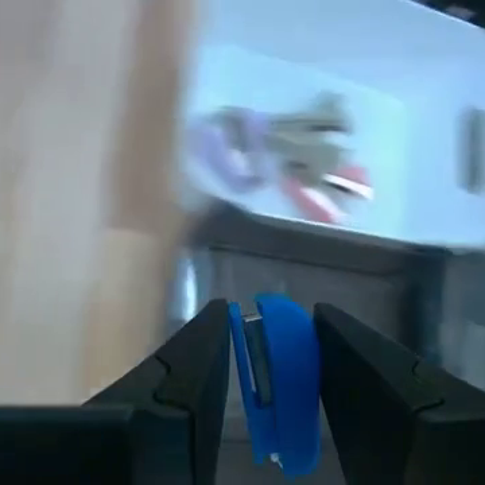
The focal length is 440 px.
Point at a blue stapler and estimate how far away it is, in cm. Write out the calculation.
Location: (280, 377)
Endpoints: (242, 391), (318, 378)
Apparent size = √((318 - 242)² + (391 - 378)²) = 77 px
Actual size ≈ 1.7 cm
Distance = focal length × actual size / apparent size = 440 × 1.7 / 77 = 9.7 cm
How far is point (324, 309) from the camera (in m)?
0.100
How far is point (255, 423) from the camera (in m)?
0.096
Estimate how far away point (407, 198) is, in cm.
32.5
